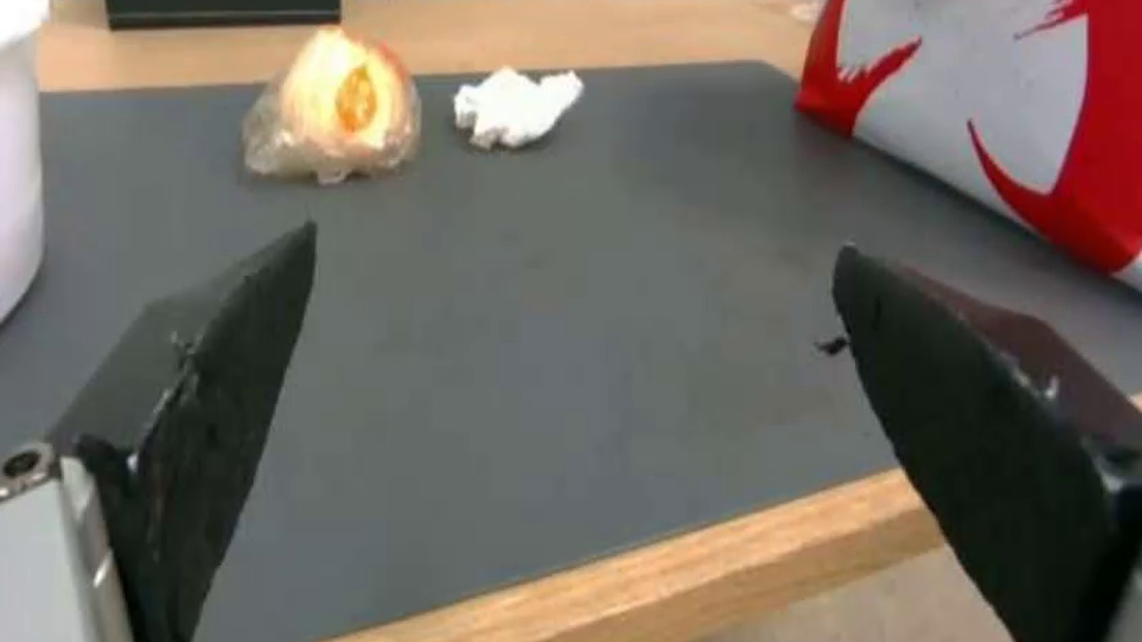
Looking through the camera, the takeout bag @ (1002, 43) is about 37cm away.
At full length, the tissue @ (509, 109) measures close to 8cm.
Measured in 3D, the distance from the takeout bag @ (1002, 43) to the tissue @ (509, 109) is 28cm.
